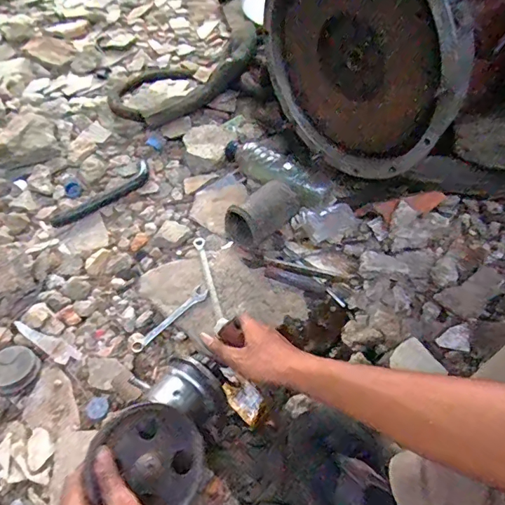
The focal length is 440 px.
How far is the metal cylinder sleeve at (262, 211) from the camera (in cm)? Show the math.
Edges: (229, 239), (290, 188)
Actual size parallel to the image plane ≈ 13.8 cm
Apparent size = sqrt((290 - 229)^2 + (239 - 188)^2) = 80 px
Depth = focal length * actual size / apparent size = 440 * 13.8 / 80 = 75.9 cm
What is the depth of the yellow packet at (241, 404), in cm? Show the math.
Edges: (225, 382), (259, 419)
Actual size parallel to the image plane ≈ 7.3 cm
Apparent size = sqrt((259 - 225)^2 + (419 - 382)^2) = 50 px
Depth = focal length * actual size / apparent size = 440 * 7.3 / 50 = 64.2 cm
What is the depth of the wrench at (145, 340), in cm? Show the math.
Edges: (130, 348), (207, 290)
Actual size parallel to the image plane ≈ 15.7 cm
Apparent size = sqrt((207 - 130)^2 + (348 - 290)^2) = 96 px
Depth = focal length * actual size / apparent size = 440 * 15.7 / 96 = 72.0 cm
